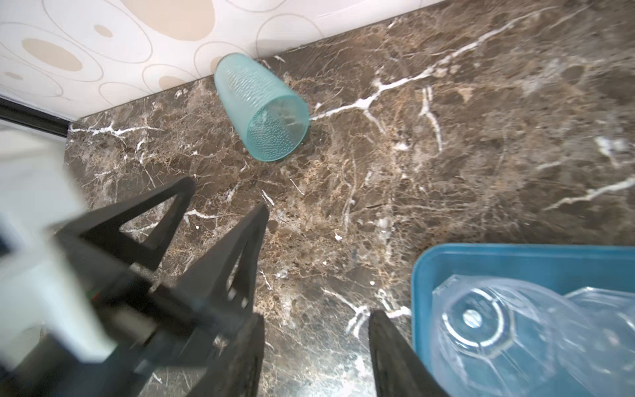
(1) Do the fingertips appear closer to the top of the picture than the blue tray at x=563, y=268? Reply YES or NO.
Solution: NO.
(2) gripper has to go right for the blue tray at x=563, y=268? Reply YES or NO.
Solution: YES.
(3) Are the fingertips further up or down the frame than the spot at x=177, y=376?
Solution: Up.
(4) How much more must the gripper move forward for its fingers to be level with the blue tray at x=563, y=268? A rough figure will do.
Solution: ~8 centimetres.
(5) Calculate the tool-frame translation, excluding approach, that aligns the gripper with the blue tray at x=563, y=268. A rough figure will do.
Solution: 20 centimetres to the right; 4 centimetres down.
